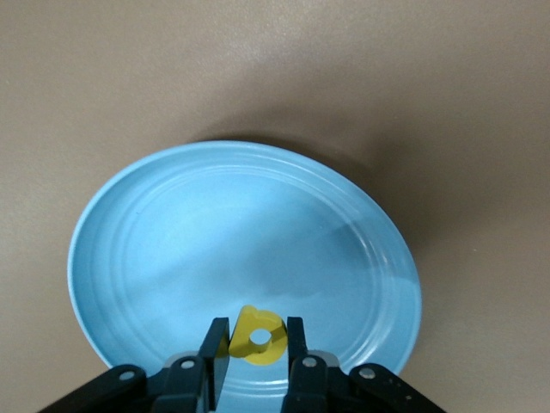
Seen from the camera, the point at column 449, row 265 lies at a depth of 19.1 centimeters.
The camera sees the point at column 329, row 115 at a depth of 16.5 centimeters.
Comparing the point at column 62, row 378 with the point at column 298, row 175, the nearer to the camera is the point at column 298, row 175.
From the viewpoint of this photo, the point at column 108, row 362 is 20.9 centimeters away.
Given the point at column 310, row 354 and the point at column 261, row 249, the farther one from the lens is the point at column 261, row 249.
